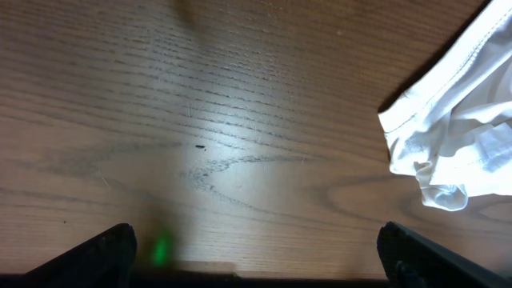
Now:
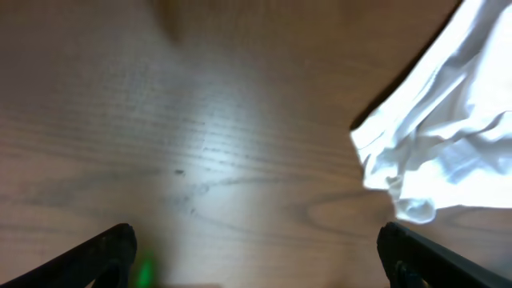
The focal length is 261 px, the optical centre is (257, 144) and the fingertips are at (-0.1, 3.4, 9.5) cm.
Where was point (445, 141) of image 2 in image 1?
[484, 125]
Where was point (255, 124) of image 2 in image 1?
[280, 99]
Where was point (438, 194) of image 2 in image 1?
[471, 182]
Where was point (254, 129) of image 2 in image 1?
[279, 104]
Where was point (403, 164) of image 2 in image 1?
[436, 148]
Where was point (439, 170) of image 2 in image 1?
[476, 156]
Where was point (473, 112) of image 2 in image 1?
out of view
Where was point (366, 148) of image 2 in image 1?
[394, 132]
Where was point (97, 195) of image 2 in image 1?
[117, 166]
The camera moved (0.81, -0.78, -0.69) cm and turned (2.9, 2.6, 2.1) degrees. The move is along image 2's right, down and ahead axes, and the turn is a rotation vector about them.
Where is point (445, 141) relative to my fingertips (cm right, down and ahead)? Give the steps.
In image 1: (484, 125)
Lens distortion: small
With the camera's turn undone = (484, 125) rotated by (-2.9, -2.6, -2.1) degrees = (463, 131)
Disparity in x = 463 − 445 = 18 px
Pixels from centre = 463 − 257 = 206 px
Depth = (focal length × move right − pixels from centre × move ahead) ÷ disparity = (261 × 0.81 − 206 × (-0.69)) ÷ 18 = (211.41 − (-142.14)) ÷ 18 = 353.55 ÷ 18 = 19.6 cm
Right of the camera ≈ 14.3 cm
Down from the camera ≈ -0.2 cm
From the fingertips = (right, down, depth) − fingertips = (14.3, -0.2, 19.6) − (-0.1, 3.4, 9.5) = (14.4, -3.6, 10.1) cm
Between the fingers? no
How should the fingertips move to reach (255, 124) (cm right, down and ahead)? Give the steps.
In image 1: (280, 99)
Lens distortion: small
With the camera's turn undone = (280, 99) rotated by (-2.9, -2.6, -2.1) degrees = (267, 112)
Disparity in x = 267 − 255 = 12 px
Pixels from centre = 267 − 257 = 10 px
Depth = (focal length × move right − pixels from centre × move ahead) ÷ disparity = (261 × 0.81 − 10 × (-0.69)) ÷ 12 = (211.41 − (-6.9)) ÷ 12 = 218.31 ÷ 12 = 18.2 cm
Right of the camera = (x − centre x) × depth ÷ focal length = (255 − 257) × 18.2 ÷ 261 = -0.1 cm
Down from the camera = (y − centre y) × depth ÷ focal length = (124 − 144) × 18.2 ÷ 261 = -1.4 cm
From the fingertips = (right, down, depth) − fingertips = (-0.1, -1.4, 18.2) − (-0.1, 3.4, 9.5) = (0.0, -4.8, 8.7) cm
Between the fingers? no
